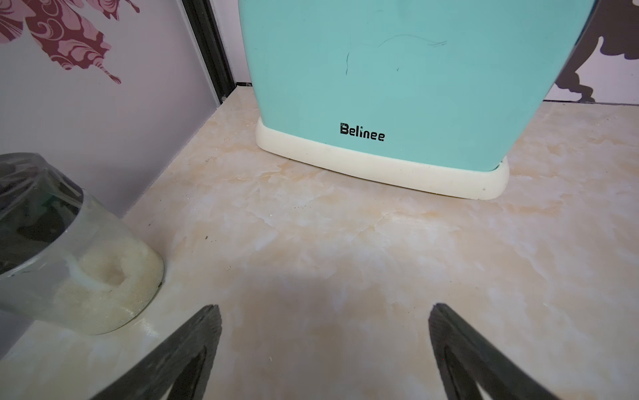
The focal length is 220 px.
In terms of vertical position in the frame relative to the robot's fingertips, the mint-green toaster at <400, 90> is further up.
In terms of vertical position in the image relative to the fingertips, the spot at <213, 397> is further down.
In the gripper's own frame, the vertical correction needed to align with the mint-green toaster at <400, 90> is 75 mm up.
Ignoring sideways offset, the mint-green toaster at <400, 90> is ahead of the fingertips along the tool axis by 125 mm.
